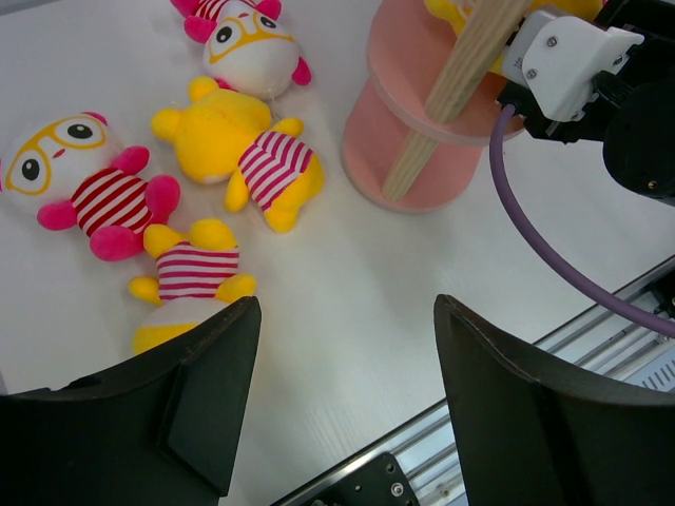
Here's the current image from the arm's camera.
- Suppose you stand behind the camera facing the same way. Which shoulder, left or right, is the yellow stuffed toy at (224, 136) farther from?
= right
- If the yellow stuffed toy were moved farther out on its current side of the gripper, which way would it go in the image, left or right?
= left
